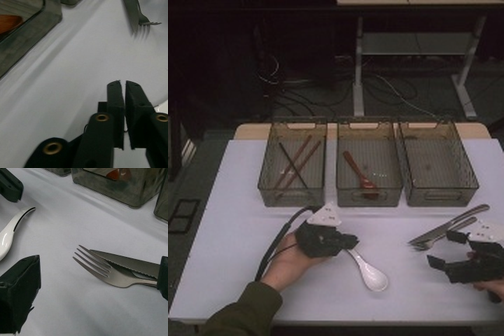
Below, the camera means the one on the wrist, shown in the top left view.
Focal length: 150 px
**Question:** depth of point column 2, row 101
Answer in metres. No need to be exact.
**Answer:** 0.15 meters

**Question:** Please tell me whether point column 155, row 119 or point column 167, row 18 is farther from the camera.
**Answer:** Point column 167, row 18

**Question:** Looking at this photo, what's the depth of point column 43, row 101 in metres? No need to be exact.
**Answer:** 0.15 meters

